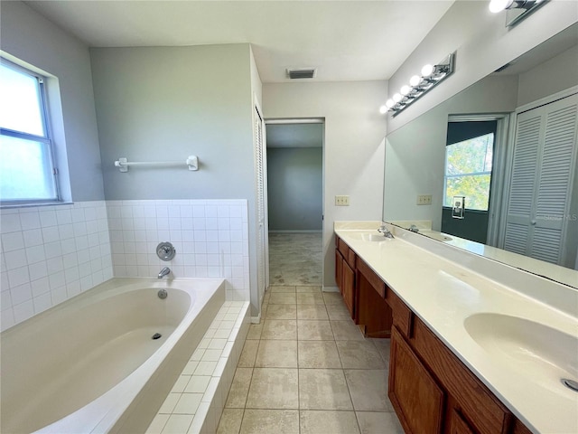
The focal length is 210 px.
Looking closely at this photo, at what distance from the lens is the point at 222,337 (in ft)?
4.87

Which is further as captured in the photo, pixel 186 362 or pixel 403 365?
pixel 186 362

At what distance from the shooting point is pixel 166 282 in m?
1.87

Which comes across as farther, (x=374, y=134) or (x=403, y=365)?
(x=374, y=134)

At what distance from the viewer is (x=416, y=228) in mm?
1801

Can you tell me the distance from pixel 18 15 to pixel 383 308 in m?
3.19

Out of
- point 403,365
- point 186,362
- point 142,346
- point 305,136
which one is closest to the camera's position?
point 403,365

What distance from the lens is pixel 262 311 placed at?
2.22 m

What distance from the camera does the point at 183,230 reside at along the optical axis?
191 centimetres

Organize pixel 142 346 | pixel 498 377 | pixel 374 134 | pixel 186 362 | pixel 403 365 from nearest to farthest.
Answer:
pixel 498 377 < pixel 403 365 < pixel 186 362 < pixel 142 346 < pixel 374 134

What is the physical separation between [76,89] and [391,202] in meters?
2.93

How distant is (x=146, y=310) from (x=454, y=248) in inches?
92.7

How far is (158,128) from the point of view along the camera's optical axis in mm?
1815

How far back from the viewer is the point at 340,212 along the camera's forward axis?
2.44 m

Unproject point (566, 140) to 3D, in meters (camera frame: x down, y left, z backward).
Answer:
(-0.29, -1.04, -0.80)

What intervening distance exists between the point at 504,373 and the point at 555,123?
96cm

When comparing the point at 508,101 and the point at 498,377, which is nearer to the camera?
the point at 498,377

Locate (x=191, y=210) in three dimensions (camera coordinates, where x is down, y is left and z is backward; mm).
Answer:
(-60, 867, -1890)

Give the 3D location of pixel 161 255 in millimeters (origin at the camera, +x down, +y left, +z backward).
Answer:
(347, 1155, -1913)

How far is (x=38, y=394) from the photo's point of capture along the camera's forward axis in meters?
1.16

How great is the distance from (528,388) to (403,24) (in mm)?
2062

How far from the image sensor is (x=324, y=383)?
1.40 m

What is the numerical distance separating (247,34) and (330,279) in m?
2.52
